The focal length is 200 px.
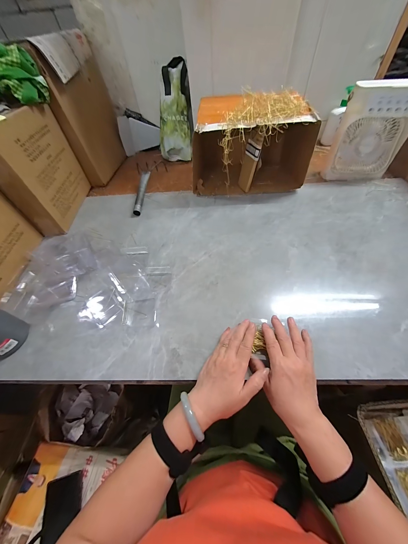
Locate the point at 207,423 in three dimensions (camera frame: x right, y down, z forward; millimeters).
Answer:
(5, 220, 291)

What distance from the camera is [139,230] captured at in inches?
23.95

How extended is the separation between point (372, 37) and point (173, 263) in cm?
111.0

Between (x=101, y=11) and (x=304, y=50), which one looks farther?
(x=304, y=50)

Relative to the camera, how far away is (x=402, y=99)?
54.0cm

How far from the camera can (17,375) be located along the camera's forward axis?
1.231ft

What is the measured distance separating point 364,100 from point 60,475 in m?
1.26

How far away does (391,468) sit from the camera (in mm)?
398

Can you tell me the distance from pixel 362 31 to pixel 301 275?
0.98 m

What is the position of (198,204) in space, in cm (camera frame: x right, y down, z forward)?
(-1.9, -22.6, 66.5)

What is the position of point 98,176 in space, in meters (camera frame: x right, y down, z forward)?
(-0.397, -0.359, 0.751)

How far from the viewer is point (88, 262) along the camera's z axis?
1.648ft

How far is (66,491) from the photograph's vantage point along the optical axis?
1.576ft

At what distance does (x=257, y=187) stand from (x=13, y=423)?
1024 millimetres

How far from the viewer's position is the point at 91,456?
20.12 inches

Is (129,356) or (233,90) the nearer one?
(129,356)

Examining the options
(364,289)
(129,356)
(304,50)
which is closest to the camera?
(129,356)

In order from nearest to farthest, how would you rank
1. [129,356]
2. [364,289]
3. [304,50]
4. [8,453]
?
[129,356]
[364,289]
[8,453]
[304,50]

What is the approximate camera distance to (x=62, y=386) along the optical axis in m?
0.64

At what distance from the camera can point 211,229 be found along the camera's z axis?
580 millimetres

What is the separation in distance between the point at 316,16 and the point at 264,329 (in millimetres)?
1080

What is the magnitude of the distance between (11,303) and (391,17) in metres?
1.50
